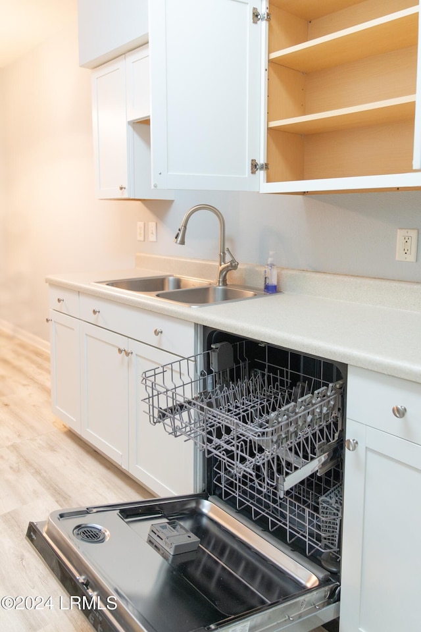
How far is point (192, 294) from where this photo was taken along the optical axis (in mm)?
2424

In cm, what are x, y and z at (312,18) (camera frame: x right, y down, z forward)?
(39, -113, 203)

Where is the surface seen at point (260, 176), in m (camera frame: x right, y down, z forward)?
(0.19, -0.52, 1.98)

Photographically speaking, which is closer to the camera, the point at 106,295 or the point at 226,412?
the point at 226,412

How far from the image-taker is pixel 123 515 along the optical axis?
161cm

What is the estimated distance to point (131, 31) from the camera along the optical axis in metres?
2.44

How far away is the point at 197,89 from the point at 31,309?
3446mm

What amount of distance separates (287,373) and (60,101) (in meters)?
3.10

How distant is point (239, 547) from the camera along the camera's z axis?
1572mm

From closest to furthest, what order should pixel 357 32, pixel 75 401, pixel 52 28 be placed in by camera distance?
pixel 357 32 → pixel 75 401 → pixel 52 28

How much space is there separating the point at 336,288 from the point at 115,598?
1324mm

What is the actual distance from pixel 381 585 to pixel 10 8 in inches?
154

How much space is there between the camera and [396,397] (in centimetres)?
121

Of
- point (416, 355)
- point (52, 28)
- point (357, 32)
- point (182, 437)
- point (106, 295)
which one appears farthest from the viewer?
point (52, 28)

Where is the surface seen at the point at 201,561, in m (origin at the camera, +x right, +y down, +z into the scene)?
(-0.02, 0.69, 1.49)

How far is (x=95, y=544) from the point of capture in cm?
145

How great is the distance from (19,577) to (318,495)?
3.40 ft

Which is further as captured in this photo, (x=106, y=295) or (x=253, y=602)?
(x=106, y=295)

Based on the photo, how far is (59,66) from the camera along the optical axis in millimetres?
3943

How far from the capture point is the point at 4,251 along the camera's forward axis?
5.30 metres

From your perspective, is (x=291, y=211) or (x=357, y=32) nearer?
(x=357, y=32)

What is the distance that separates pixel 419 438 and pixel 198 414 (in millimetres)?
626

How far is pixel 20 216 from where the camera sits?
16.1 ft
